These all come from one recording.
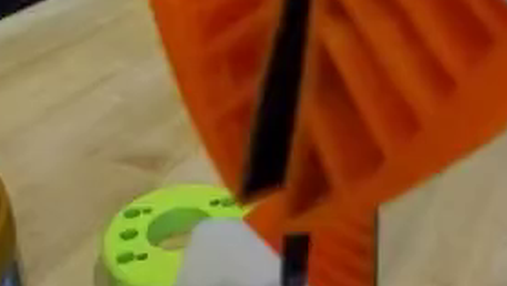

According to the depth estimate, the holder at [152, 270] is 15 inches from the camera.
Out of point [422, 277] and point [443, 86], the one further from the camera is point [422, 277].
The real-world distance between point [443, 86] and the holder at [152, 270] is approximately 12 inches.
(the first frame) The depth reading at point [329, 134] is 4 inches.
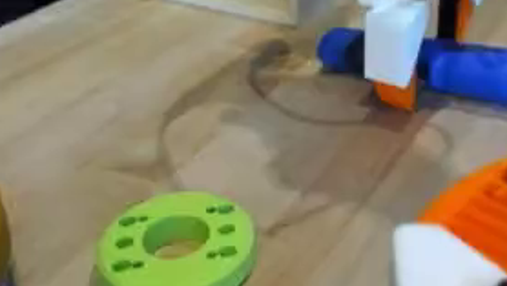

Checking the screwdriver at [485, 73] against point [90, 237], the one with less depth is point [90, 237].
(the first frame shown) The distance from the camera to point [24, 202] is 18 inches.
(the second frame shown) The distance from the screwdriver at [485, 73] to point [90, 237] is 12 inches.
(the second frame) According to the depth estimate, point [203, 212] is 16 inches from the camera.
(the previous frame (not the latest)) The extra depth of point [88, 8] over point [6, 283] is 17 inches.
